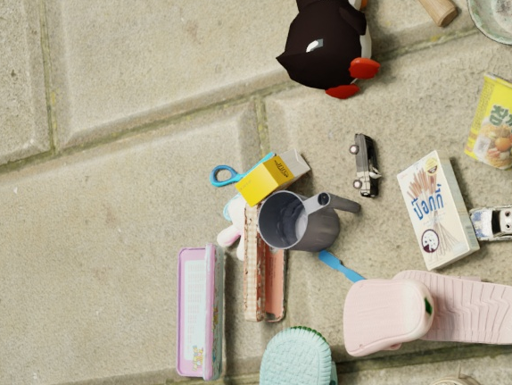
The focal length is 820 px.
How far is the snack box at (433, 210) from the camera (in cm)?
114.1
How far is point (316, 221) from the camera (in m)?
1.16
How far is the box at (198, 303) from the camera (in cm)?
130.2
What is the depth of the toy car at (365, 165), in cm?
119.5
